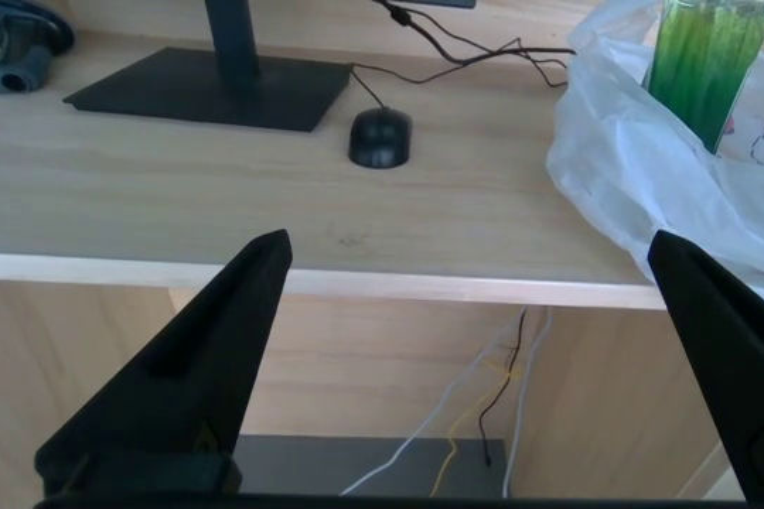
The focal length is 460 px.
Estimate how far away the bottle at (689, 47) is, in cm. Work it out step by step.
Actual size ≈ 5.8 cm
Endpoints: (658, 32), (744, 74)
Size in the image = sqrt((744 - 658)^2 + (74 - 32)^2) = 96 px
Depth = focal length * actual size / size in the image = 460 * 5.8 / 96 = 27.8 cm
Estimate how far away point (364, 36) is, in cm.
62.7
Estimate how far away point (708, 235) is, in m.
0.24
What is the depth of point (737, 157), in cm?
42.1
